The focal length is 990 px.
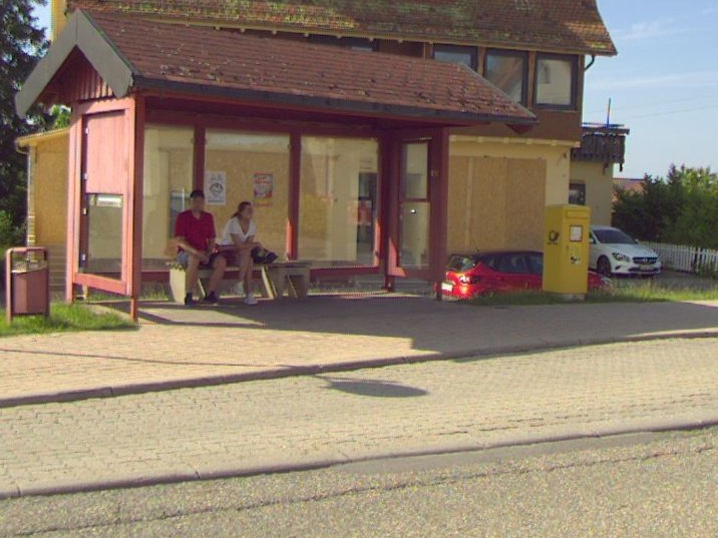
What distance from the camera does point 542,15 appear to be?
29.0m

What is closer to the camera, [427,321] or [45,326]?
[45,326]

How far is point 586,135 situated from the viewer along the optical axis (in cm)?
3578

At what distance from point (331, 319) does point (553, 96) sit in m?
20.0

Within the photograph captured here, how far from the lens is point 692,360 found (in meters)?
9.98

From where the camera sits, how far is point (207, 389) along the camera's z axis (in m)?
7.91

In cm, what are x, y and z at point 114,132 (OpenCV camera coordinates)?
(-266, -142, 1047)

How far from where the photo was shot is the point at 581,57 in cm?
2903

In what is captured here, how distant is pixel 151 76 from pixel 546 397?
473 centimetres

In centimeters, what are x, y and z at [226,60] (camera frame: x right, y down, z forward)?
(-145, -218, 1057)

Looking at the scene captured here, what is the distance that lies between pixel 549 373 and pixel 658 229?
27580mm

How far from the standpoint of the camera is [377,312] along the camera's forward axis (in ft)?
37.7

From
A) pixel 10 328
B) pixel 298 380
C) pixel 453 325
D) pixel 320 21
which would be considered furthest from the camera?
pixel 320 21

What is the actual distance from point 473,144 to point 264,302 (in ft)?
59.6

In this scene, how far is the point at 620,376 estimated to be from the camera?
8.99 m

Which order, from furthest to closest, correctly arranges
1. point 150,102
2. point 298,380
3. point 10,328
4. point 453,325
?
point 150,102 → point 453,325 → point 10,328 → point 298,380

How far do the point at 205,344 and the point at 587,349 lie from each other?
3.98 meters

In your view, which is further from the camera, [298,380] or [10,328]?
[10,328]

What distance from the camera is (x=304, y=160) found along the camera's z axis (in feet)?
89.4

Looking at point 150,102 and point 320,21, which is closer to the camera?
point 150,102

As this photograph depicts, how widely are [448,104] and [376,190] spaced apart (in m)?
2.76

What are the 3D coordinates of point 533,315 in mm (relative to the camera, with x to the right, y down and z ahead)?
(2057, 517, 11988)

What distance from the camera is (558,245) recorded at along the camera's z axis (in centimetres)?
1416
